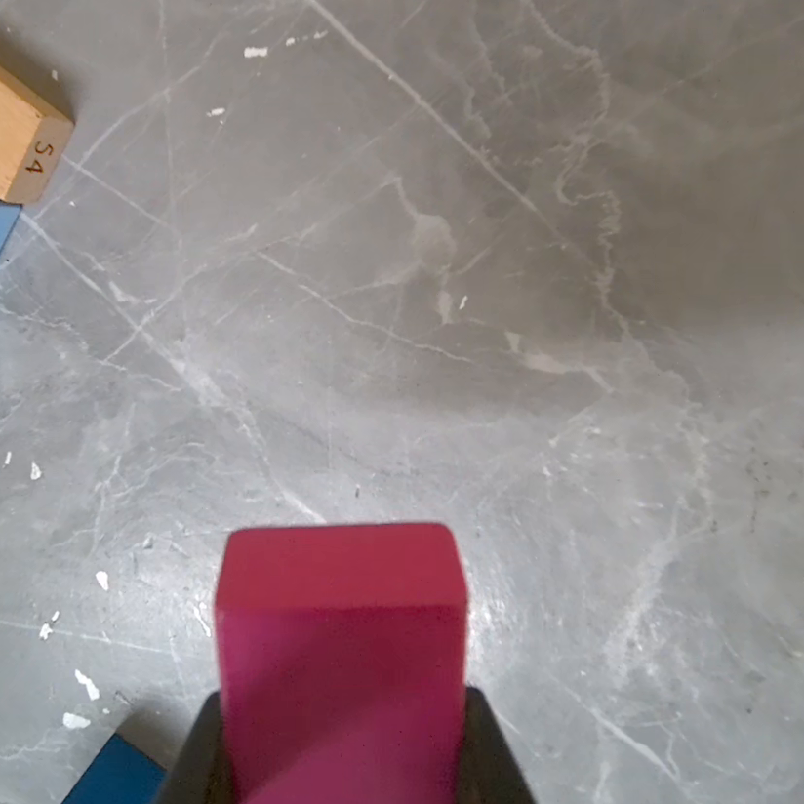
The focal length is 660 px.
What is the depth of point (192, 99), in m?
0.174
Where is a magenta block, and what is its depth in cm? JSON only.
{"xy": [341, 607], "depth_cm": 7.1}
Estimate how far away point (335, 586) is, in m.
0.074
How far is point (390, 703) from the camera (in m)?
0.074
